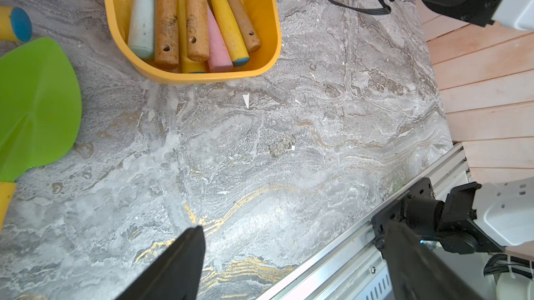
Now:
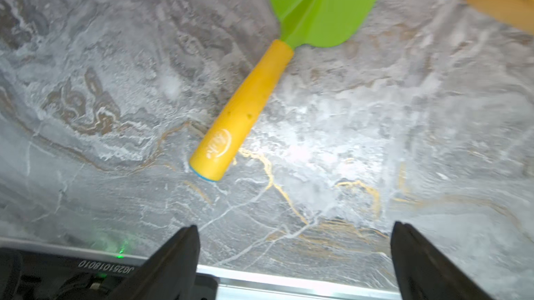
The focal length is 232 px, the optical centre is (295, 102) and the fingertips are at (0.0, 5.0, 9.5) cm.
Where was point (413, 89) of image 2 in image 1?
[161, 149]
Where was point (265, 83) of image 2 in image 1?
out of view
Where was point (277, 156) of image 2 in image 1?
[49, 282]
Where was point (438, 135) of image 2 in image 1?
[201, 168]
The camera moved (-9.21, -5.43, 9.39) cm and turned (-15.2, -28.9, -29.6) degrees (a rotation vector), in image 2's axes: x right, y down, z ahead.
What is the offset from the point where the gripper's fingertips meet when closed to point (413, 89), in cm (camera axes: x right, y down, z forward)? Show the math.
Same point in image 1: (161, 149)
Lens distortion: small
Corrected for the turn = (161, 149) rotated by (15.2, 28.9, 29.6) degrees = (296, 51)
Shift in x = 296 − 413 = -117 px
Pixels from centre = 296 − 295 = 1 px
Depth = (focal length × move right − pixels from centre × move ahead) ÷ shift = (232 × (-9.21) − 1 × 9.39) ÷ (-117) = (-2136.72 − 9.39) ÷ (-117) = -2146.11 ÷ (-117) = 18.3 cm
Right of the camera = (x − centre x) × depth ÷ focal length = (413 − 295) × 18.3 ÷ 232 = 9.3 cm
Down from the camera = (y − centre y) × depth ÷ focal length = (89 − 102) × 18.3 ÷ 232 = -1.0 cm
Offset = (right, down, depth) − fingertips = (9.3, -1.0, 18.3) − (0.0, 5.0, 9.5) = (9.3, -6.0, 8.8) cm
Between the fingers? no
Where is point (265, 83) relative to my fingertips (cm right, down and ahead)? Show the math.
Same point in image 1: out of view, so can't triangulate
Estimated depth ≈ 15.9 cm
Right of the camera = (x − centre x) × depth ÷ focal length = (265 − 295) × 15.9 ÷ 232 = -2.1 cm
Down from the camera = (y − centre y) × depth ÷ focal length = (83 − 102) × 15.9 ÷ 232 = -1.3 cm
Offset = (right, down, depth) − fingertips = (-2.1, -1.3, 15.9) − (0.0, 5.0, 9.5) = (-2.1, -6.3, 6.4) cm
Between the fingers? no
